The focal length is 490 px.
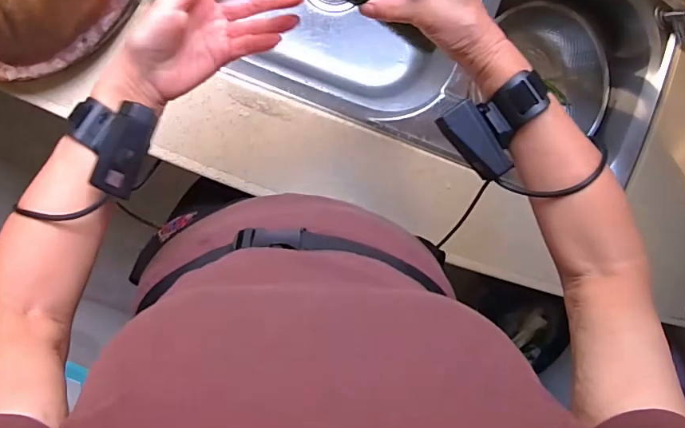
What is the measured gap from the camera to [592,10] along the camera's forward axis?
66.7 cm

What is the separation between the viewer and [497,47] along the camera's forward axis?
0.366 meters

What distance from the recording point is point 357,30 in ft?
2.406

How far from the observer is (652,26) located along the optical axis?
60.6 cm

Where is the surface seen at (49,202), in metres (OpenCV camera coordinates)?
(-0.223, 0.000, 0.331)

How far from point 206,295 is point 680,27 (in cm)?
72.3

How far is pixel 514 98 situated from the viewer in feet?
1.196

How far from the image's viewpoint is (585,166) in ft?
1.186

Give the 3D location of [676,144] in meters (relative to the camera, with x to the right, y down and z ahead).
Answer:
(0.531, -0.082, 0.644)

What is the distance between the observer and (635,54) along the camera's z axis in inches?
25.58

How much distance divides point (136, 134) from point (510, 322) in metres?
1.253

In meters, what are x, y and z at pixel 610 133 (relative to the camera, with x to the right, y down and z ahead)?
(0.430, -0.109, 0.697)

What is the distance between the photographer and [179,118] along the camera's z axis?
0.561 m

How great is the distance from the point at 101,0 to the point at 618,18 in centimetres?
74.8

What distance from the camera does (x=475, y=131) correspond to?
0.384 m
